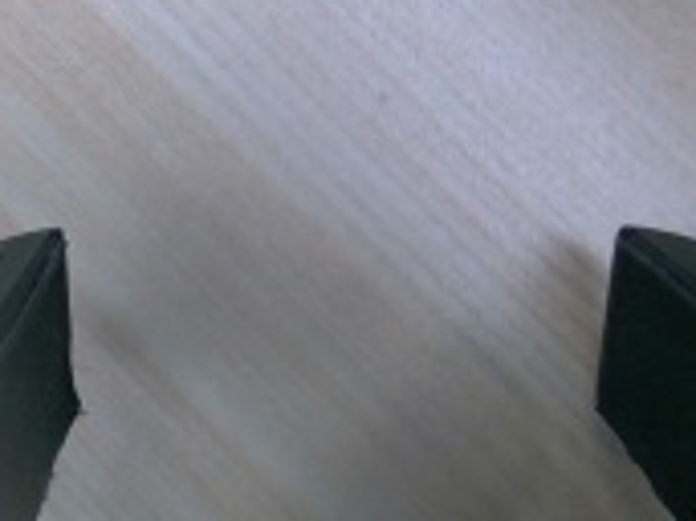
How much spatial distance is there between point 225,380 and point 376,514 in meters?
0.03

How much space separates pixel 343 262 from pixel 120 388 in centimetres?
3.4

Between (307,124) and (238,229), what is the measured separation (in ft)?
0.06

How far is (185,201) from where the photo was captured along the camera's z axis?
0.383ft

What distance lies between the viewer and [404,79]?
117 millimetres

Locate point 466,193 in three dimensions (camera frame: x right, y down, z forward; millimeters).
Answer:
(15, -9, 117)

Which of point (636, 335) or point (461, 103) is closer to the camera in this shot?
point (636, 335)

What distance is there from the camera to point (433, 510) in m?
0.12

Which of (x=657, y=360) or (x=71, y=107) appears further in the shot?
(x=71, y=107)

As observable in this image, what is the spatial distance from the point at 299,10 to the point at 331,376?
0.05 metres

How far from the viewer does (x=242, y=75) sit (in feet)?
0.38

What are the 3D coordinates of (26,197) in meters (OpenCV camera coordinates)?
(-0.044, -0.009, 0.117)

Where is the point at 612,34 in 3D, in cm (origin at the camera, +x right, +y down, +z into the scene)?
(3.4, -2.9, 11.7)

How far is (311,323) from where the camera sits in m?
0.12

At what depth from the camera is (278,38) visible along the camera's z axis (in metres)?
0.12

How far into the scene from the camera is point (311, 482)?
11.7 cm

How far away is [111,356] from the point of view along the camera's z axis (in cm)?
11.7

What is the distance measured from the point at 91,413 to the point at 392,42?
0.06 m

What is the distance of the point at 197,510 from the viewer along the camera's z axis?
0.12 meters

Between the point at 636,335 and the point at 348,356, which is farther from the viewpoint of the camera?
the point at 348,356

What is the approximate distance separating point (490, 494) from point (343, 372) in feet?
0.08
